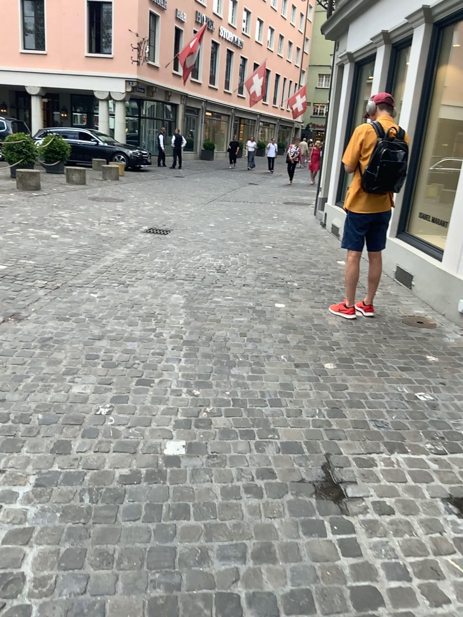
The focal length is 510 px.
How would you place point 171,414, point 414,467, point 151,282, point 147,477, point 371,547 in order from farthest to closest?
point 151,282, point 171,414, point 414,467, point 147,477, point 371,547

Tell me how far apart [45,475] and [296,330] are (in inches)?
86.8

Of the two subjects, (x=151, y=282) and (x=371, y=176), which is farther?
(x=151, y=282)

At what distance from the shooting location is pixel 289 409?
2670mm

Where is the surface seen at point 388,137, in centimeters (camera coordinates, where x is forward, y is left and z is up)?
(373, -114, 119)

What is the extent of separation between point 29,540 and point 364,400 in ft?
5.90

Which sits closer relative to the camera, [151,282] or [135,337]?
[135,337]

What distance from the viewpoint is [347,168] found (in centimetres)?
384

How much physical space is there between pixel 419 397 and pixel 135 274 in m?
3.01

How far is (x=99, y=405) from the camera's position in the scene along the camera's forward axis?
261cm

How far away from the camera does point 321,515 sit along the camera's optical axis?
191 centimetres

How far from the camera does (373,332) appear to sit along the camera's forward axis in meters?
3.88

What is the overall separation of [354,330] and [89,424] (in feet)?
7.25

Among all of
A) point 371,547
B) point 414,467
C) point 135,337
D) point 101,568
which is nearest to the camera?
point 101,568

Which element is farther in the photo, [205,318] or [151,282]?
[151,282]

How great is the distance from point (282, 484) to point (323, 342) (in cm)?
167

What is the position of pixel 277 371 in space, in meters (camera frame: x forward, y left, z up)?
(3.12, -0.28, -0.42)

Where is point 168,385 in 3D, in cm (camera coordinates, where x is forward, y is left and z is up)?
(286, 34, -47)

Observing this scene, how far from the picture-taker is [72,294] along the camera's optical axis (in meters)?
4.29

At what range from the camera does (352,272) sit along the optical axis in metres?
4.10

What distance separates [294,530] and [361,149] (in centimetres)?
283

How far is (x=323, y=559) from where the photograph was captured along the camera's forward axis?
171 centimetres

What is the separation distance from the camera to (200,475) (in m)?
2.12
